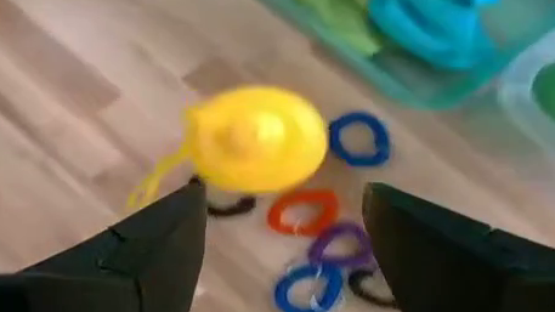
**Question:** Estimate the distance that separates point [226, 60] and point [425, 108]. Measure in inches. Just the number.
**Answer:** 7.1

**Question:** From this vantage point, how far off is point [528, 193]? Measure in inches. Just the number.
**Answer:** 13.4

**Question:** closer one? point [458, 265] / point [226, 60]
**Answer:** point [458, 265]

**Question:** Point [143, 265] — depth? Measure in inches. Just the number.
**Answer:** 2.4

